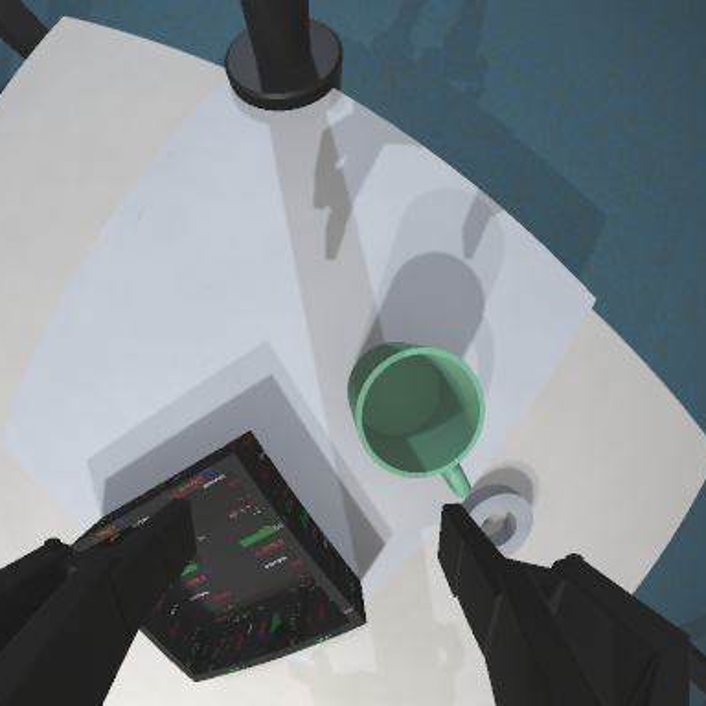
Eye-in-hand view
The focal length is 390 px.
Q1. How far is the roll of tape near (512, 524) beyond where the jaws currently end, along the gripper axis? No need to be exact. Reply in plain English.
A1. 150 millimeters along the approach axis.

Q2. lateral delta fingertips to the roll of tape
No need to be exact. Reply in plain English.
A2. 141 millimeters to the right or so.

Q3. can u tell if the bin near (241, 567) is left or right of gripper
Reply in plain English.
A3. For the bin, it's left.

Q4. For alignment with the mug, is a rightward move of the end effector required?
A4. yes

